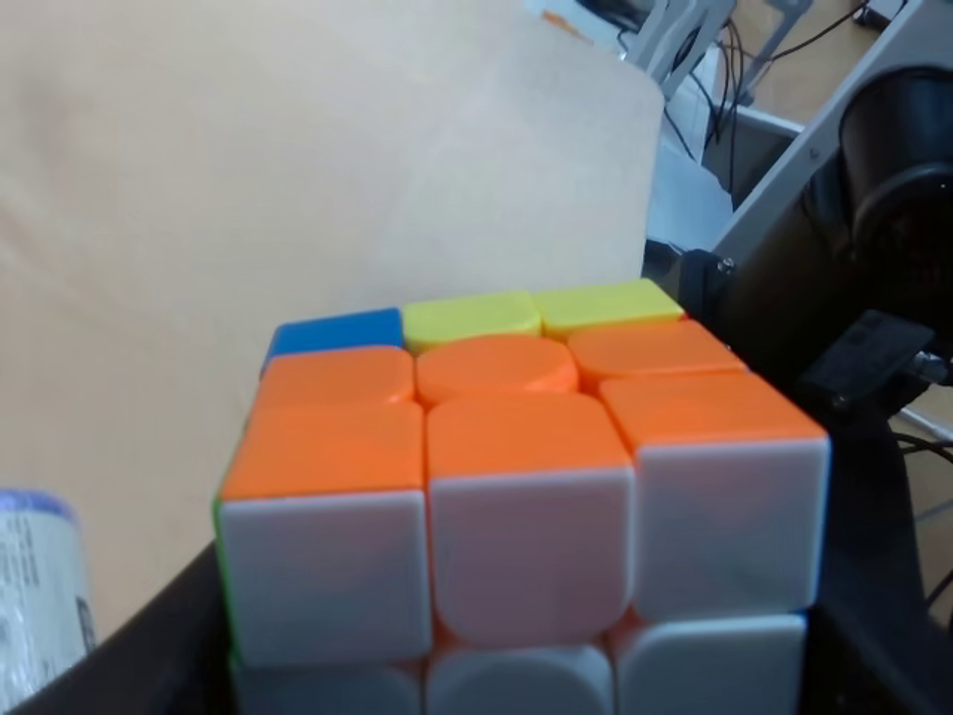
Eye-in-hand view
Width-wise, the cube at x=530, y=469 comes in at 17 millimeters.
Measured from the camera, the cube at x=530, y=469 is 76 millimeters away.
